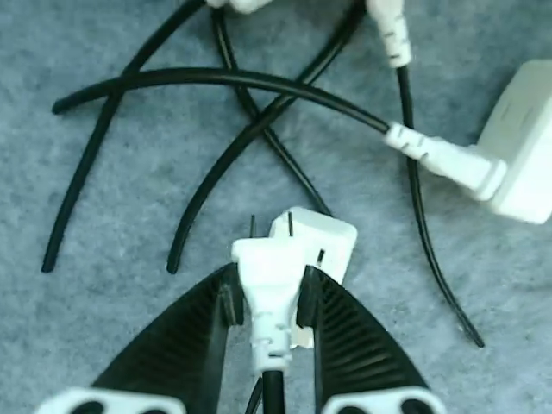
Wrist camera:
Could you estimate how far the outlet socket located at [332, 240] is from the camera?
[1] 8cm
[2] 14cm
[2] 14cm
If you measured straight from the outlet socket located at [332, 240] to the white two-prong plug located at [267, 258] with a ruler, what would you get in cm?
3cm
I'm trying to figure out if the point at [19, 277] or the white two-prong plug located at [267, 258] is closer to the camera. Which?
[1] the white two-prong plug located at [267, 258]
[2] the point at [19, 277]
[1] the white two-prong plug located at [267, 258]
need distance the point at [228, 157] to the point at [106, 329]
[1] 7cm
[2] 10cm
[2] 10cm
